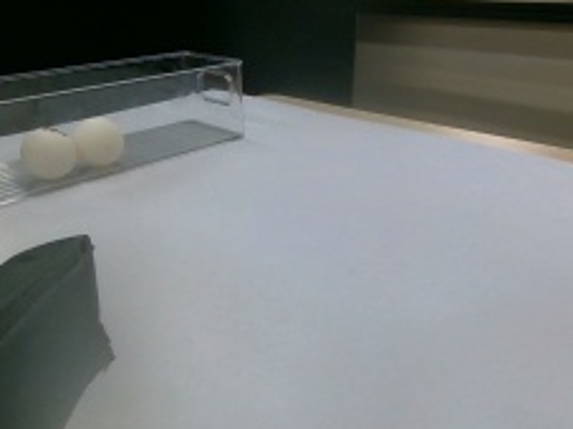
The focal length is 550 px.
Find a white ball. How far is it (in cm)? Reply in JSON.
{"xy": [97, 135], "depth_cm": 41.9}
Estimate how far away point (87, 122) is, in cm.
41.0
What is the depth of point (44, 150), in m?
0.39
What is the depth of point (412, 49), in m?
1.78
